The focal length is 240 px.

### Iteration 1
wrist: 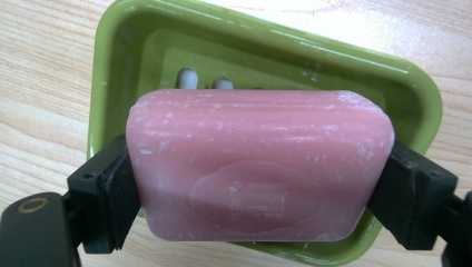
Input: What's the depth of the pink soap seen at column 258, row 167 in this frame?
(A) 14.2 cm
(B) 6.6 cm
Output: B
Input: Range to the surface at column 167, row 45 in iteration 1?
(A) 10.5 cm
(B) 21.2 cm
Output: A
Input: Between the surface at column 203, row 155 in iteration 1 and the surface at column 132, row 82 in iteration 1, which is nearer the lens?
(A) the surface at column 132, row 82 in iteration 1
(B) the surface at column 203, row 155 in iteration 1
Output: B

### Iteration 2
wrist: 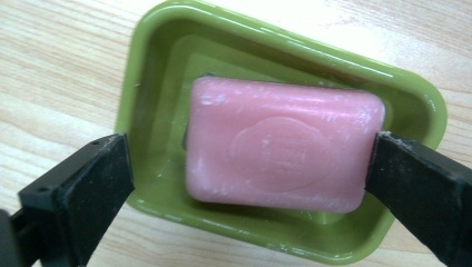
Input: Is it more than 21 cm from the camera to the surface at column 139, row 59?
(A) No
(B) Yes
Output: A
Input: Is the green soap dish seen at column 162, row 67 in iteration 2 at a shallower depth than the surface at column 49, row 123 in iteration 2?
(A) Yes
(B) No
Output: A
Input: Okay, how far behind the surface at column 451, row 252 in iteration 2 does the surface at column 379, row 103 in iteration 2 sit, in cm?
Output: 2.1 cm
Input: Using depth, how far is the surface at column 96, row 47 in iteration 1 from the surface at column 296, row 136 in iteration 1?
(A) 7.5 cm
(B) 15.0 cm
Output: A
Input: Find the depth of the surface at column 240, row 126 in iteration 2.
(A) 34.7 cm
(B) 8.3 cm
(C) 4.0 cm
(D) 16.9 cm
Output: B
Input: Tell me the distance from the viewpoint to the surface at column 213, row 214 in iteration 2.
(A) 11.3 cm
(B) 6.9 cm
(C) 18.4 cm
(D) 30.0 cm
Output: A
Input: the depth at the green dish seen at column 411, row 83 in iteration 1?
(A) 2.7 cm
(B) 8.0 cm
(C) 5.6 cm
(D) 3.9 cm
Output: B
